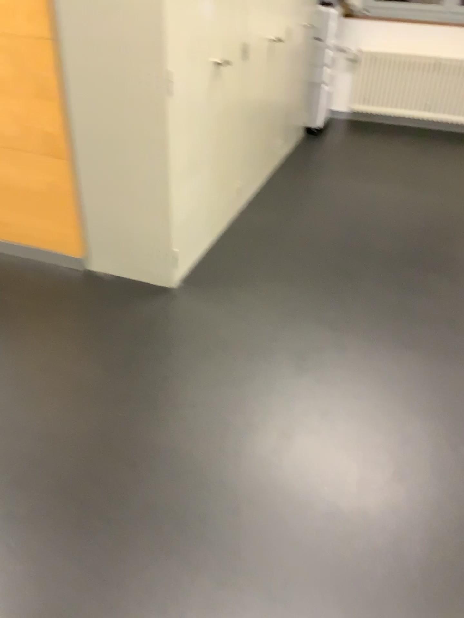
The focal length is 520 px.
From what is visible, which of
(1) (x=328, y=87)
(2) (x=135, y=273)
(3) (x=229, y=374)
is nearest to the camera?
(3) (x=229, y=374)

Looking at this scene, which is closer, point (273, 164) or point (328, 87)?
point (273, 164)

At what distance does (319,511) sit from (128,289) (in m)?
1.45

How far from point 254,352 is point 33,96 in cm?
150

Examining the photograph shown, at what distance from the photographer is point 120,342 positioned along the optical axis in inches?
87.1

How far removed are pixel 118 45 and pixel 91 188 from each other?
2.16 ft

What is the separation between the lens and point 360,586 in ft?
4.49

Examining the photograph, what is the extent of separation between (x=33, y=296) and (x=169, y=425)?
3.59ft

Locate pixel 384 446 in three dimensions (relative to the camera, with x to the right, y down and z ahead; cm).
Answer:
(53, 50, 179)

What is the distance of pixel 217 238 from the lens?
3.02m

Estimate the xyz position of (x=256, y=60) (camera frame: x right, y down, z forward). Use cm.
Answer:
(14, -135, 289)

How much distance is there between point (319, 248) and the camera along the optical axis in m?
3.04

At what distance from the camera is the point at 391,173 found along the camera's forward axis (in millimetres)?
4223

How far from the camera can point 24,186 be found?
2.58 meters

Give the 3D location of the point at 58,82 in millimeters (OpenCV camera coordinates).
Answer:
(-737, -939, 2203)

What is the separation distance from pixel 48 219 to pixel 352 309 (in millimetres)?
1596

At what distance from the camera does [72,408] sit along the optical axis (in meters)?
1.87

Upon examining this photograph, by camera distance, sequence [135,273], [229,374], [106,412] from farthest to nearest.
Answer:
[135,273]
[229,374]
[106,412]

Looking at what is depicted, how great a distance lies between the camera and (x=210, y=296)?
2.54 metres

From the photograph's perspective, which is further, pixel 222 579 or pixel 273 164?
pixel 273 164

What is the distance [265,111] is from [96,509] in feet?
8.62

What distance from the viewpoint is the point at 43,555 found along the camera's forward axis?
1.41 m

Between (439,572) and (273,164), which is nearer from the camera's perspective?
(439,572)
